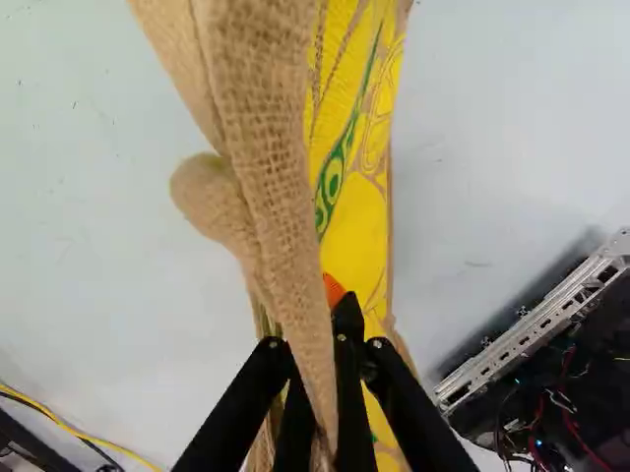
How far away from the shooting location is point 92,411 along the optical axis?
0.67m

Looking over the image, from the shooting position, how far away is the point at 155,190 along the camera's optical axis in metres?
0.41

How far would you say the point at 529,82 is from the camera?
346mm

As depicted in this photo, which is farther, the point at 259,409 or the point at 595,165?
the point at 595,165

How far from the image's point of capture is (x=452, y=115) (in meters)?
0.37

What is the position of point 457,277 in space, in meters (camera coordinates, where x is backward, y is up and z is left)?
(-0.490, -0.066, -0.275)

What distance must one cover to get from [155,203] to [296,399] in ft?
1.51

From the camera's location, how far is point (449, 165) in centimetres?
39.7

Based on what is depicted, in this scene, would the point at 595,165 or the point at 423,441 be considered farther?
the point at 595,165

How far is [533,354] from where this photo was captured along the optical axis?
461 millimetres

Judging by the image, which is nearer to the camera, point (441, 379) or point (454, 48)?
point (454, 48)

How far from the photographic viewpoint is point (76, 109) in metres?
0.36

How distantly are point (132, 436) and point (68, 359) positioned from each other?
1.109 ft

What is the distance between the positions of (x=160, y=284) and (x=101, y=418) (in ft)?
1.92

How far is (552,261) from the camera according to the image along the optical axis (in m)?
0.47

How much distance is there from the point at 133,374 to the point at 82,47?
0.70 metres

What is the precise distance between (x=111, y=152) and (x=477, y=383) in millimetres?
826

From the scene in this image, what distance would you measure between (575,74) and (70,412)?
4.677 feet

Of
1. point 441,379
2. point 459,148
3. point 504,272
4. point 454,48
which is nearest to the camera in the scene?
point 454,48

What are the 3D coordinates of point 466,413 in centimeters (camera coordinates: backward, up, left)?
(-50.4, -36.1, -30.5)

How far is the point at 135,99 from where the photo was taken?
35.6 cm

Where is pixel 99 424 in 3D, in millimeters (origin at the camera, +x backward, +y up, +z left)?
(-700, -552, 696)

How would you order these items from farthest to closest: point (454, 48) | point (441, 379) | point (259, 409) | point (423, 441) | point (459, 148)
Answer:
1. point (441, 379)
2. point (459, 148)
3. point (454, 48)
4. point (259, 409)
5. point (423, 441)
